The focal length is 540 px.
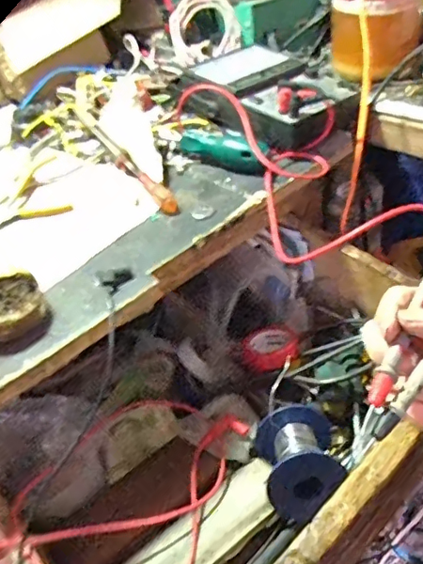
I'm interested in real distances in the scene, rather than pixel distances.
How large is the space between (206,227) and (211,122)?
6.37 inches

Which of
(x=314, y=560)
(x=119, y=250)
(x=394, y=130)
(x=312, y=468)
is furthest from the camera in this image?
(x=394, y=130)

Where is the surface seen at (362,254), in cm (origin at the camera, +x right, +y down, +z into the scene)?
(14.8, -2.7, 52.4)

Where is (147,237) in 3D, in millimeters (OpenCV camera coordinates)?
(-55, -38, 457)

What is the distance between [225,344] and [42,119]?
32.1 centimetres

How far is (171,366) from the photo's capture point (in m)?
0.54

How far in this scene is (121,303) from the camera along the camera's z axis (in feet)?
1.30

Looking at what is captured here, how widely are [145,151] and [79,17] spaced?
26.2 centimetres

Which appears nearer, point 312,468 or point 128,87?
point 312,468

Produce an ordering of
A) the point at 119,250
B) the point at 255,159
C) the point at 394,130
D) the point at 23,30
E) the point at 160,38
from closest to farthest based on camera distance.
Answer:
the point at 119,250, the point at 255,159, the point at 394,130, the point at 23,30, the point at 160,38

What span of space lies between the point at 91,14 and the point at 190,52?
0.13m

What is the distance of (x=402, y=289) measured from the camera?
0.35m

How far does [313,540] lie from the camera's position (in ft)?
1.13

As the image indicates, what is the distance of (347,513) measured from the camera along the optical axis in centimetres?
35.0

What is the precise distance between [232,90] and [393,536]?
829 mm

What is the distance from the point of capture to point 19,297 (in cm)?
40.1

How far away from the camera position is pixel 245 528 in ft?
1.36

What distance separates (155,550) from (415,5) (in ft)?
1.90

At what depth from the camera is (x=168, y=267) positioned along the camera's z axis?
0.43 meters

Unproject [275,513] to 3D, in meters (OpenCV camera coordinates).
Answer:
(0.051, 0.184, 0.427)

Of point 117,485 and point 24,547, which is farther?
point 117,485

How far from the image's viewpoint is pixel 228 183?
500mm

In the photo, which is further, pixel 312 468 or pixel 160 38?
pixel 160 38
